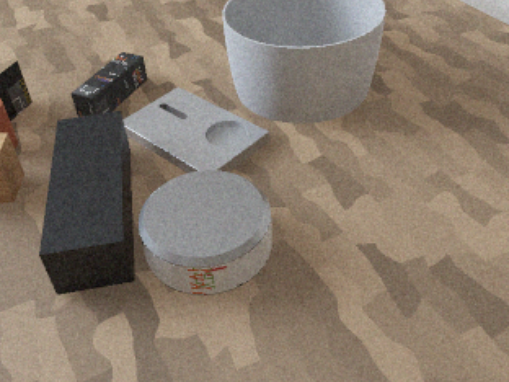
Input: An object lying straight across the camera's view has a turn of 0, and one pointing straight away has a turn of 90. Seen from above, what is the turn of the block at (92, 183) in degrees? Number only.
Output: 79
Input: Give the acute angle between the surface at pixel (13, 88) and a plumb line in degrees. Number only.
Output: 0
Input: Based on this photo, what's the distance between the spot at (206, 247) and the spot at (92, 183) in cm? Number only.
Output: 9.8
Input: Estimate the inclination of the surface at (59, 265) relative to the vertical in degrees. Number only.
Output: 0
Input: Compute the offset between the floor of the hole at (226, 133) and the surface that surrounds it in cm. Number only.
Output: 0.6
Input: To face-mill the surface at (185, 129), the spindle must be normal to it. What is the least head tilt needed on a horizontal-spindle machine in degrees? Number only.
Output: 90
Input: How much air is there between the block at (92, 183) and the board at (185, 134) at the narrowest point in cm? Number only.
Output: 0.9
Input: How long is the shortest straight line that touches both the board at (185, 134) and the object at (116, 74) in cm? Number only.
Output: 2.6
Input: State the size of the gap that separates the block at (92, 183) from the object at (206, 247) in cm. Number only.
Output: 0.8
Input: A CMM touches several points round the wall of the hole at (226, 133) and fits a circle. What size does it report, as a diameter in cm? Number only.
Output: 3.5
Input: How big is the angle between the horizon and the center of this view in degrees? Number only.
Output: 43
